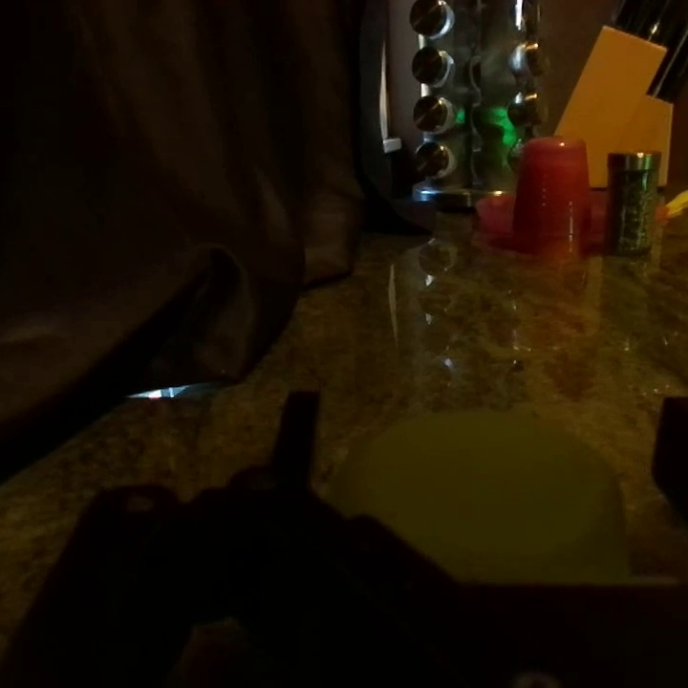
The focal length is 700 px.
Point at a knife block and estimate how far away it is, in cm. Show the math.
Location: (615, 116)
Endpoints: (568, 105), (672, 110)
Apparent size = √((672 - 568)² + (110 - 105)²) = 104 px
Physical size ≈ 13.8 cm
Distance = focal length × physical size / apparent size = 700 × 13.8 / 104 = 92.9 cm
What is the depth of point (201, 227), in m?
0.541
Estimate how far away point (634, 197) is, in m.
0.621
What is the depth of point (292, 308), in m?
0.529
